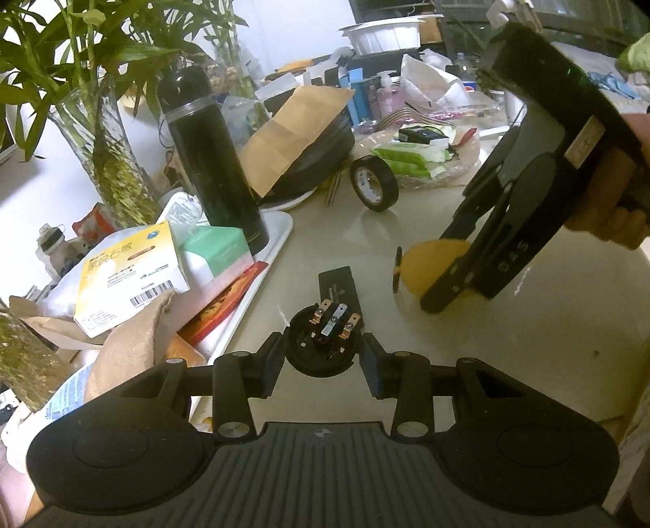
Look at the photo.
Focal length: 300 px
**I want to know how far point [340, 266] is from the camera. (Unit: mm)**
315 mm

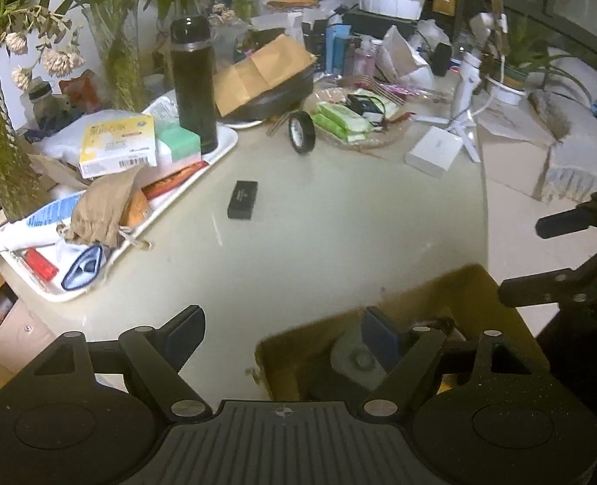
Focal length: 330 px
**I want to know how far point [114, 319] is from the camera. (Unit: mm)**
317 mm

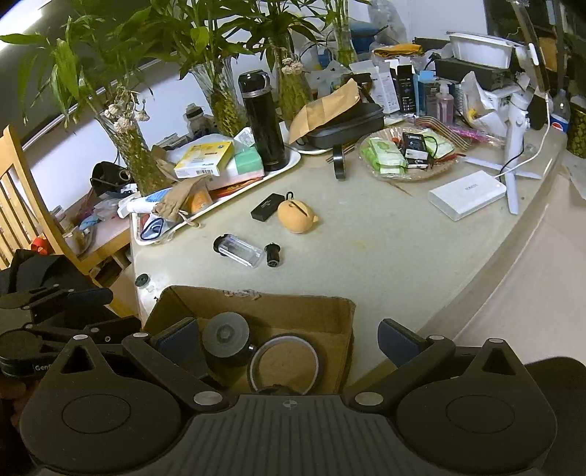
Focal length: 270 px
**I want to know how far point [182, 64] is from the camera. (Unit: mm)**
511 mm

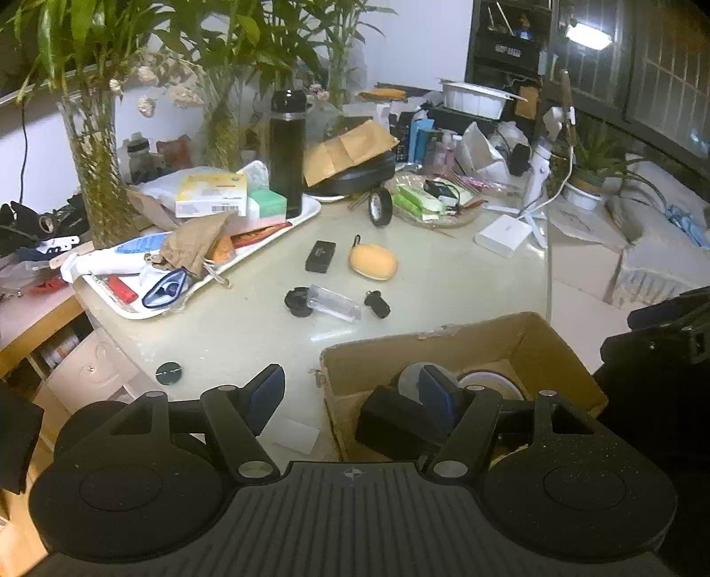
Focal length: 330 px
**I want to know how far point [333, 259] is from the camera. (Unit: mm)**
507 mm

